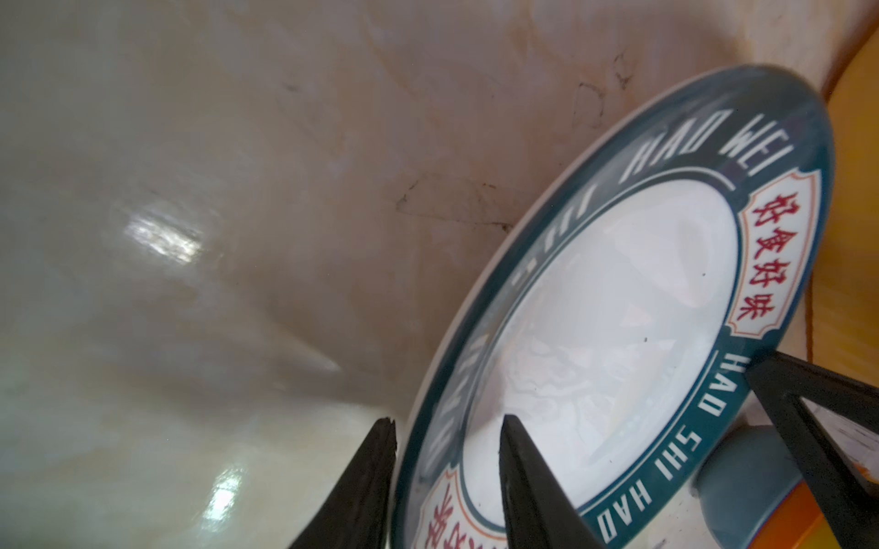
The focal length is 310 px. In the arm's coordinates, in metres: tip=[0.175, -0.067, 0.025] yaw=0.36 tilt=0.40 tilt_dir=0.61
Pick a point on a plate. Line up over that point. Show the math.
Plate: pixel (636, 290)
Going straight down, the gripper lands at: (440, 439)
Offset right in the image ≈ 0.082 m
Offset up in the image ≈ 0.030 m
Image right, in the arm's axes = (cos(yaw), sin(yaw)) = (cos(0.36), sin(0.36)) = (0.936, 0.352)
Image up, in the arm's axes = (-sin(yaw), cos(yaw)) = (-0.352, 0.936)
Move = offset right × image right + offset up × image up = 0.082 × (0.936, 0.352) + 0.030 × (-0.352, 0.936) = (0.066, 0.057) m
Target = tip + move = (0.175, -0.067) + (0.066, 0.057) = (0.241, -0.010) m
Length of the move = √(0.066² + 0.057²) = 0.087 m
Lined up already (within 0.02 m)? 0.087 ≥ 0.02, so no
